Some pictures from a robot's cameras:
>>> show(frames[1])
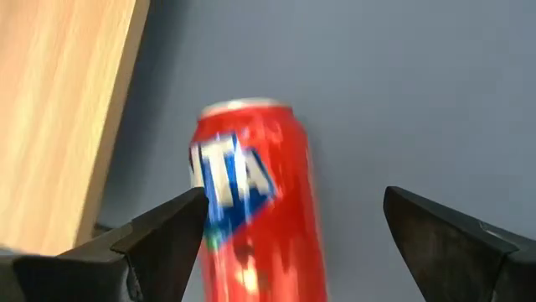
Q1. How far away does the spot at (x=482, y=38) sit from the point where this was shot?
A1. The spot at (x=482, y=38) sits about 0.162 m away.

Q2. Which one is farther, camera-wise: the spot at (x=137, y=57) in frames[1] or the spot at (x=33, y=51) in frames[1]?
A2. The spot at (x=137, y=57) in frames[1] is further.

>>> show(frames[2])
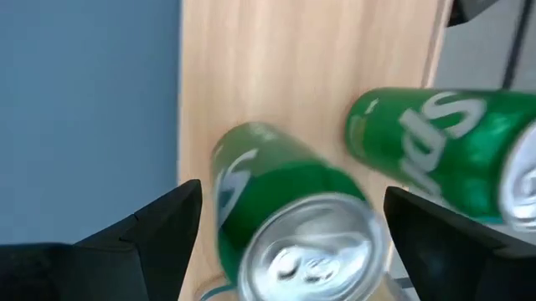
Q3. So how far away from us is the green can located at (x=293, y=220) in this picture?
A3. The depth is 0.096 m.

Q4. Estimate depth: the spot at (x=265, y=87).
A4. Somewhere near 0.200 m.

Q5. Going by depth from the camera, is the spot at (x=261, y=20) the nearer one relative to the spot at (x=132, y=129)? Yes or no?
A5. Yes.

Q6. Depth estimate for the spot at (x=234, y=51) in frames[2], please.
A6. It's about 0.189 m away.

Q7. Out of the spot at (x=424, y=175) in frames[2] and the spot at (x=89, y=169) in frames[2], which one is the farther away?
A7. That would be the spot at (x=89, y=169) in frames[2].

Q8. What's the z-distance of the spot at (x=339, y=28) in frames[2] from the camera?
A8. I'd estimate 0.205 m.

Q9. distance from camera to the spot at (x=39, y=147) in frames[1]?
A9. 0.133 m or so.

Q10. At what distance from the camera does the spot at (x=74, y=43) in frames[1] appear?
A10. 0.135 m, roughly.

